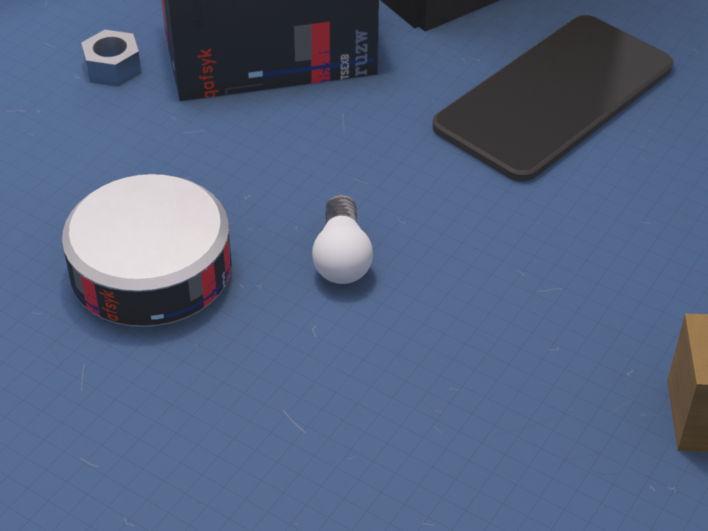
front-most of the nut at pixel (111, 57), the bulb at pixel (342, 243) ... the bulb
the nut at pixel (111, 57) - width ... 32mm
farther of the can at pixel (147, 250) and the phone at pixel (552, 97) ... the phone
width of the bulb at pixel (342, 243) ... 28mm
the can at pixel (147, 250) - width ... 83mm
